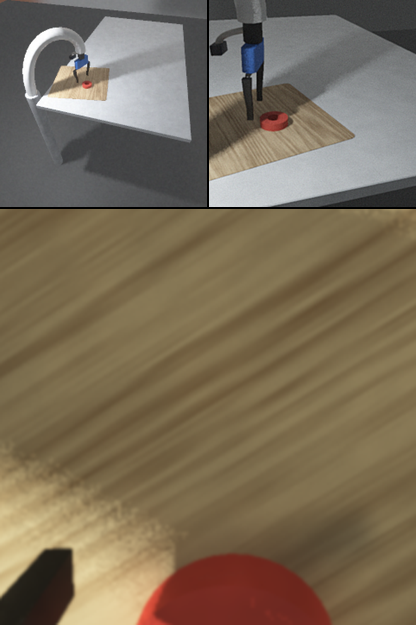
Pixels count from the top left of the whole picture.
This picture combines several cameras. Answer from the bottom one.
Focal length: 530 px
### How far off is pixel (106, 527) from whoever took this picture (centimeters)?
18.5 centimeters.

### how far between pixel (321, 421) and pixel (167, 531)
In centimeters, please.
6.2 centimeters.

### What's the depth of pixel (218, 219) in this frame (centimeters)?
15.8 centimeters.

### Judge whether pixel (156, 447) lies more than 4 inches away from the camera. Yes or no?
Yes.

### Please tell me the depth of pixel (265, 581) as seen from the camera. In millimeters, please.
168 millimeters.

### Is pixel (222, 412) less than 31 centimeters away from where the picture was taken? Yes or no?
Yes.

